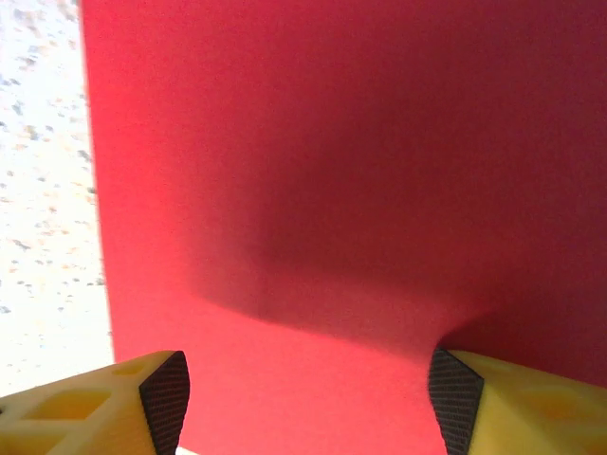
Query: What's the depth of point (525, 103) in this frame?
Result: About 2.8 in.
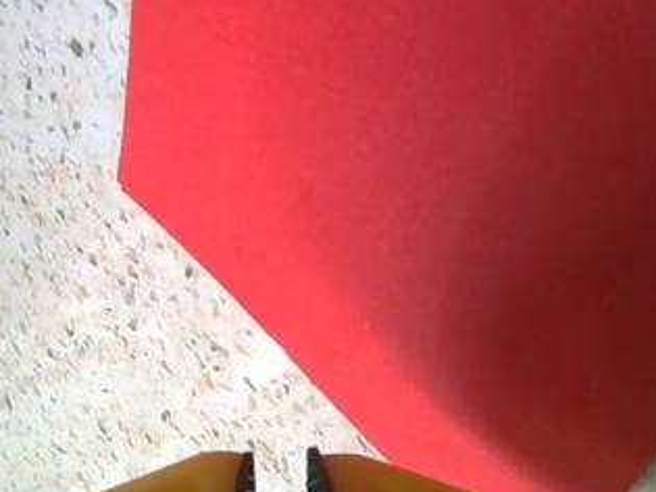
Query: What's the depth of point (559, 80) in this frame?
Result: About 3.3 in.
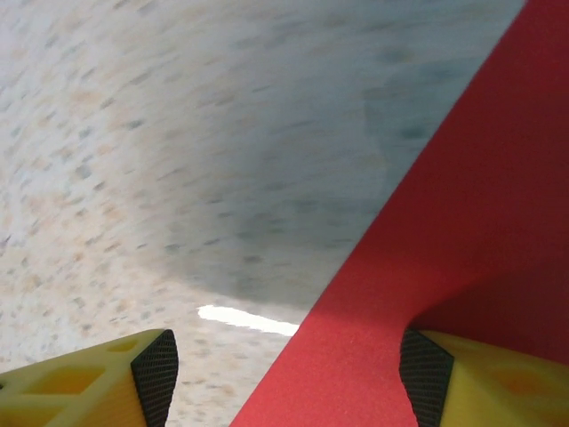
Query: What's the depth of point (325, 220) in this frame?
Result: About 3.6 in.
